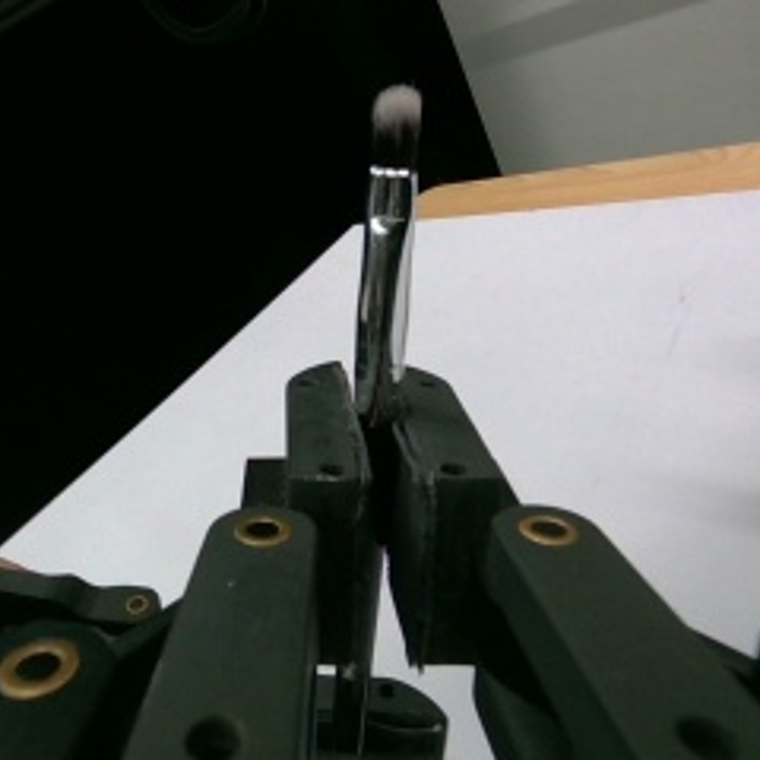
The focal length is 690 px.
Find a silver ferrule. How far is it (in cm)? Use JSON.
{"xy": [387, 267], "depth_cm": 8.7}
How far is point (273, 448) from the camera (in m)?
0.429
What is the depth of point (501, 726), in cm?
7.1
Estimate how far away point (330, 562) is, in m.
0.079
